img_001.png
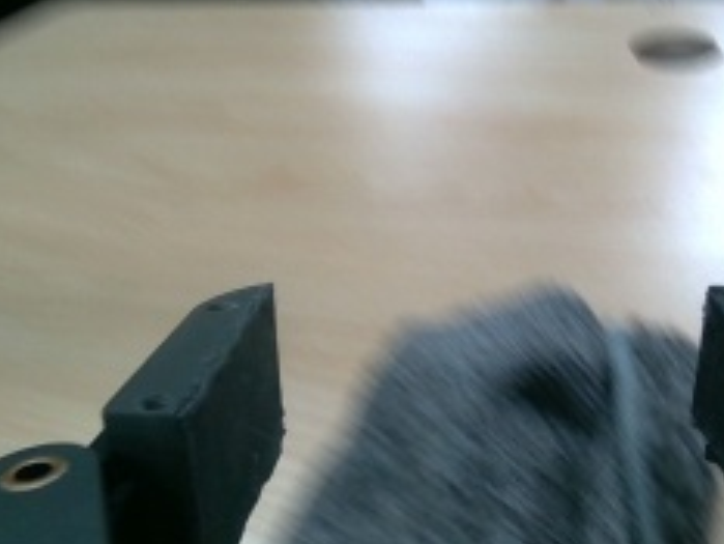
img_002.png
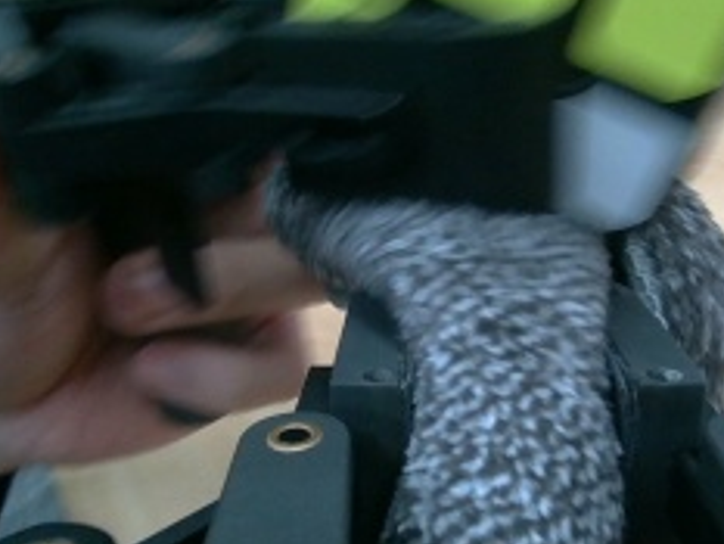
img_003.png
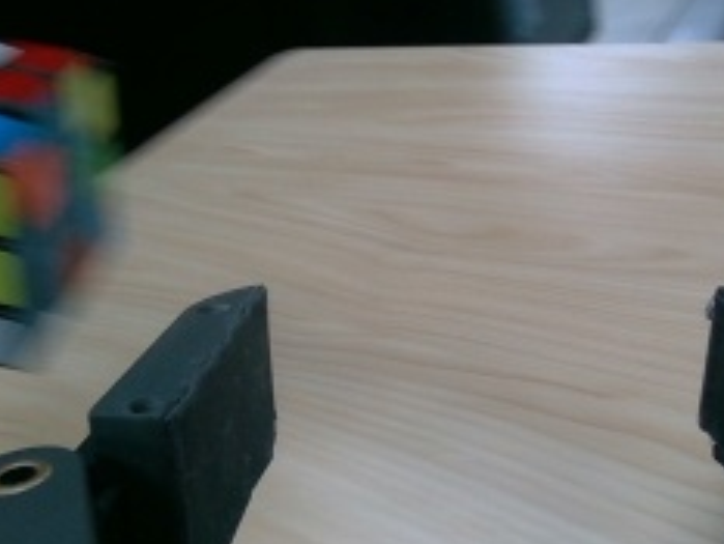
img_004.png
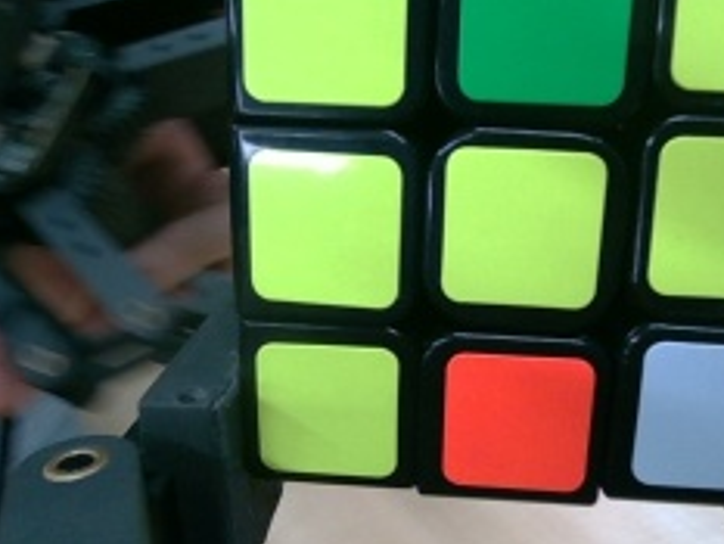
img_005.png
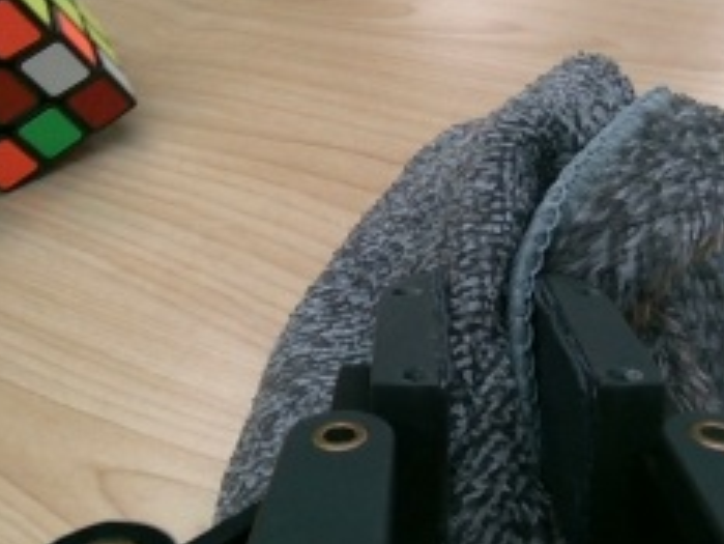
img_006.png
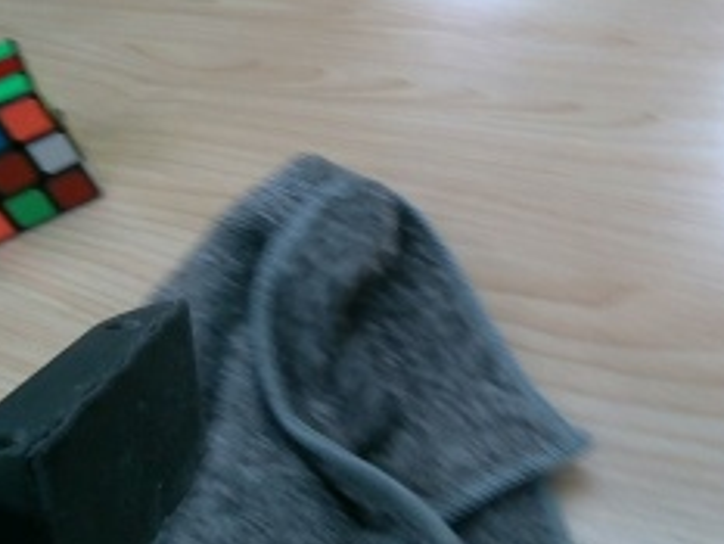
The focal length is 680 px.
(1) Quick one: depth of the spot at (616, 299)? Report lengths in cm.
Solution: approx. 22.0 centimetres
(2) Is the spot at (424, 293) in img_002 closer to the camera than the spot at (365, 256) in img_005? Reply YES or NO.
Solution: YES
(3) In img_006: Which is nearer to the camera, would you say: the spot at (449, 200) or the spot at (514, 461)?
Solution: the spot at (514, 461)
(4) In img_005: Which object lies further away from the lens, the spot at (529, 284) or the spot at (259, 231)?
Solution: the spot at (259, 231)
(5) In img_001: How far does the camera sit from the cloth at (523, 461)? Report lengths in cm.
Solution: approx. 18.4 centimetres
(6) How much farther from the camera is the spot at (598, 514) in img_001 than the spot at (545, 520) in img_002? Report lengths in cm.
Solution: 10.3 centimetres
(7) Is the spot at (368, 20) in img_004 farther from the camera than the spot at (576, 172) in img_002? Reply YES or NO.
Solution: NO
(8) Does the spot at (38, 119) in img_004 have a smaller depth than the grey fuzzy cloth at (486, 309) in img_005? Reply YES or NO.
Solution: NO
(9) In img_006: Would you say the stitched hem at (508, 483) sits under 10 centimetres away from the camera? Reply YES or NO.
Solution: NO
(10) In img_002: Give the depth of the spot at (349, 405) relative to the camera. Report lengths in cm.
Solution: approx. 7.4 centimetres
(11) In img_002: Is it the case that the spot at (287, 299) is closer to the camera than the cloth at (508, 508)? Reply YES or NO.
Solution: NO
